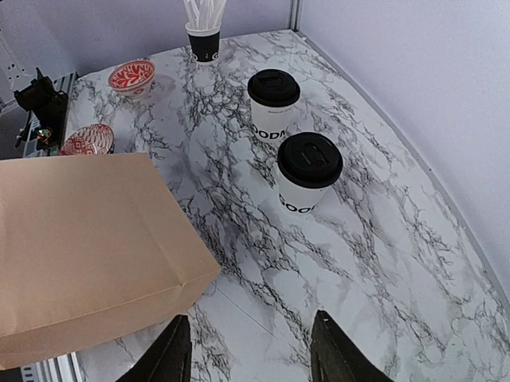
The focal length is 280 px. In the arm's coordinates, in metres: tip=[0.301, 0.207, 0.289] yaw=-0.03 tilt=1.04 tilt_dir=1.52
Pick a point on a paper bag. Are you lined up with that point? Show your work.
Paper bag: at (103, 256)
Spot straight below the gripper: (243, 344)
Error right in the picture: about -0.133 m
Error up in the picture: about 0.067 m
Picture right, in the arm's axes = (cos(yaw), sin(yaw)) = (cos(-0.03), sin(-0.03)) = (1.000, -0.030)
Picture up, in the arm's axes = (-sin(yaw), cos(yaw)) = (0.030, 1.000)
Move = error right * picture right + error up * picture up = -0.133 * (1.000, -0.030) + 0.067 * (0.030, 1.000) = (-0.131, 0.071) m
Goal = tip + move = (0.301, 0.207) + (-0.131, 0.071) = (0.170, 0.278) m
Length of the move = sqrt((-0.131)^2 + 0.071^2) = 0.149 m
Lined up (within 0.02 m)? 0.149 >= 0.02, so no
